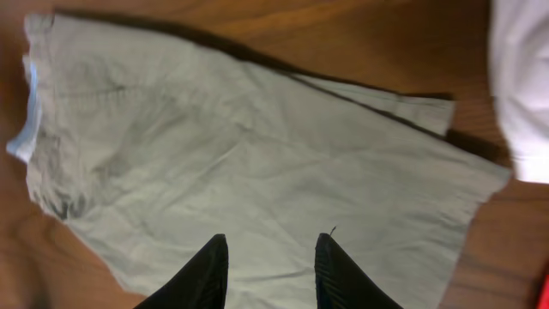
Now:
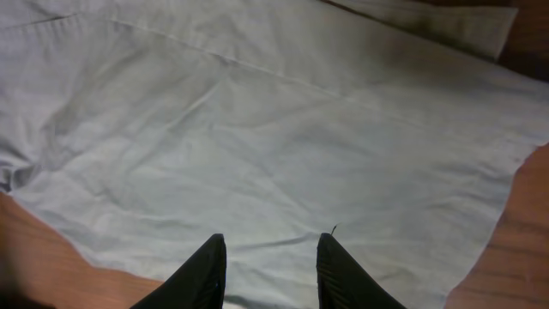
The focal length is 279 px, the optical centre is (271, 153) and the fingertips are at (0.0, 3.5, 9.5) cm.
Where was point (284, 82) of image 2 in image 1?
[288, 146]
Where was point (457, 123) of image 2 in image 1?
[419, 182]
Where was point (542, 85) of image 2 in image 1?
[478, 157]
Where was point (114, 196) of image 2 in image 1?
[149, 228]
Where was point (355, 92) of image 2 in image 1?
[342, 155]
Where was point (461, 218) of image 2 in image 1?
[427, 259]
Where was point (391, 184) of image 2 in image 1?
[371, 228]
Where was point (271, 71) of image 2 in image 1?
[278, 137]
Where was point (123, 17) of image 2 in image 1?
[169, 91]
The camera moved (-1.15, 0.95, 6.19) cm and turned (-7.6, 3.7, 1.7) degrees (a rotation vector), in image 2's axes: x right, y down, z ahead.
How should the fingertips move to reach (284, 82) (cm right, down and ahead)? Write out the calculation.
Same point in image 1: (288, 146)
Lens distortion: small
Without the rotation = (288, 146) rotated by (7.6, -3.7, -1.7) degrees = (269, 108)
Parallax in y = 108 - 82 = 26 px
Pixels from centre = 108 - 153 = -45 px
Depth = (focal length · move down - pixels from centre · move ahead) / parallax = (279 · 0.95 - (-45) · 6.19) / 26 = (265.05 - (-278.55)) / 26 = 543.6 / 26 = 20.9 cm
Right of the camera = (x - centre x) · depth / focal length = (284 - 271) · 20.9 / 279 = 1.0 cm
Down from the camera = (y - centre y) · depth / focal length = (82 - 153) · 20.9 / 279 = -5.3 cm
From the fingertips = (right, down, depth) - fingertips = (1.0, -5.3, 20.9) - (0.0, 3.5, 9.5) = (1.0, -8.8, 11.4) cm
If I closed now, would that point be between the fingertips? no
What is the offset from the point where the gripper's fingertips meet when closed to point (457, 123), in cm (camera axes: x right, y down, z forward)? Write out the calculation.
Same point in image 1: (419, 182)
Lens distortion: small
Without the rotation = (419, 182) rotated by (7.6, -3.7, -1.7) degrees = (396, 141)
Parallax in x = 396 - 457 = -61 px
Pixels from centre = 396 - 271 = 125 px
Depth = (focal length · move right - pixels from centre · move ahead) / parallax = (279 · (-1.15) - 125 · 6.19) / (-61) = (-320.85 - 773.75) / (-61) = -1094.6 / (-61) = 17.9 cm
Right of the camera = (x - centre x) · depth / focal length = (457 - 271) · 17.9 / 279 = 11.9 cm
Down from the camera = (y - centre y) · depth / focal length = (123 - 153) · 17.9 / 279 = -1.9 cm
From the fingertips = (right, down, depth) - fingertips = (11.9, -1.9, 17.9) - (0.0, 3.5, 9.5) = (11.9, -5.4, 8.4) cm
If I closed now, would that point be between the fingertips? no
